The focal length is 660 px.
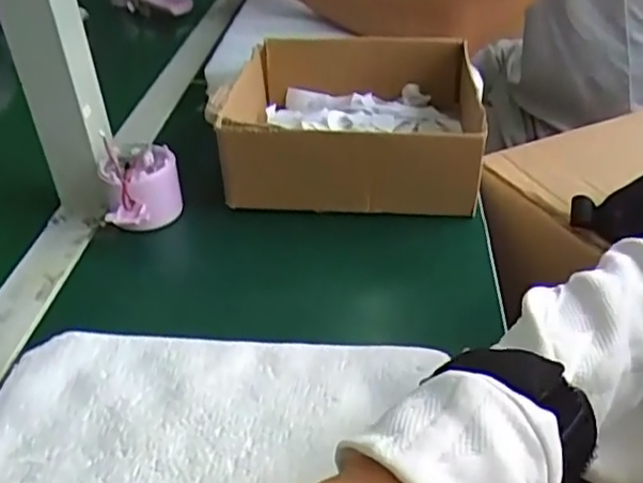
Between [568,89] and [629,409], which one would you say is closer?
[629,409]

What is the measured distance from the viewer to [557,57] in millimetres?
747

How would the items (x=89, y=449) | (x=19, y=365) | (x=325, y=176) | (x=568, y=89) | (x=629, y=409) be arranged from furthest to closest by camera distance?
(x=568, y=89) > (x=325, y=176) > (x=19, y=365) > (x=89, y=449) > (x=629, y=409)

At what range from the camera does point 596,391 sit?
10.13 inches

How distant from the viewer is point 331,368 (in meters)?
0.369

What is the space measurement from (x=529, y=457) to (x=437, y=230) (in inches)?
11.58

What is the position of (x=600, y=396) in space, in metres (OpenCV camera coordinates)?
(0.111, 0.062, 0.258)

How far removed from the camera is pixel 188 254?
0.521 m

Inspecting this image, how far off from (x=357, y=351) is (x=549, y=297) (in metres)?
0.121

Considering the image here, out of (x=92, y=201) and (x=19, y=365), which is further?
(x=92, y=201)

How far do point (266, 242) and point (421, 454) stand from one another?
315 mm

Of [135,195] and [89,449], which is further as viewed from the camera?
[135,195]

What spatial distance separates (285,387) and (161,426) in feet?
0.221

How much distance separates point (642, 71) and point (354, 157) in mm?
502

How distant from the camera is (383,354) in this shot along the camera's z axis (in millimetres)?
379

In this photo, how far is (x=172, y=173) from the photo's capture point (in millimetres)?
502

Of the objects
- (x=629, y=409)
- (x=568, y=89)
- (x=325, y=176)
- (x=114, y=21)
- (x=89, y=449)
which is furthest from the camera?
(x=114, y=21)

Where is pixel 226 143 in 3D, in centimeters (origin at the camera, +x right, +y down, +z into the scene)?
(-7.0, -7.2, 48.7)

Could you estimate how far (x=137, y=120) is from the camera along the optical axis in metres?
0.763

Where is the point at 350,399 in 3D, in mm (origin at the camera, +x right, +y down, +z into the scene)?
(16, 85, 356)

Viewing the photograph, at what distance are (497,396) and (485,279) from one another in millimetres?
256

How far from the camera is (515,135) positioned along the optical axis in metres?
1.045

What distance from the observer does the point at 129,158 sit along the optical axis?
1.620 feet
